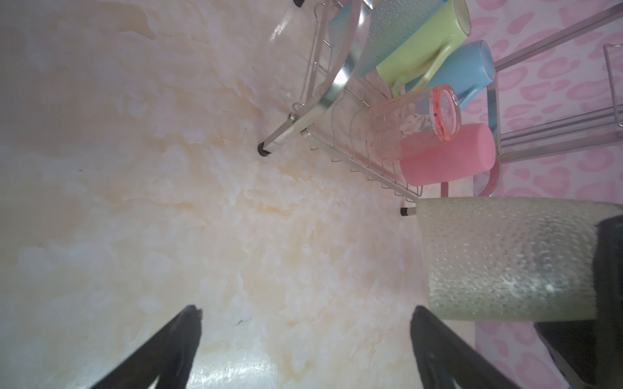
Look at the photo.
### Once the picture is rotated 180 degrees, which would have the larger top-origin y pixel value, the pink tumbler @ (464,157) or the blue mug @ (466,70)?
the blue mug

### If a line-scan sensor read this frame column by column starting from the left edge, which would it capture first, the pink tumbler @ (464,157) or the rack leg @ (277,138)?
the rack leg

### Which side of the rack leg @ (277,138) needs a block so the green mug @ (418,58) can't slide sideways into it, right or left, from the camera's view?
right

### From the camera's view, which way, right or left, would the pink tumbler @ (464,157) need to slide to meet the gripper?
left

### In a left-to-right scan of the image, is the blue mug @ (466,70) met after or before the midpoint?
after

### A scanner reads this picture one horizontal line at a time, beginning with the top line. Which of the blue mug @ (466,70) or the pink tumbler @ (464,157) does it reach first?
the blue mug

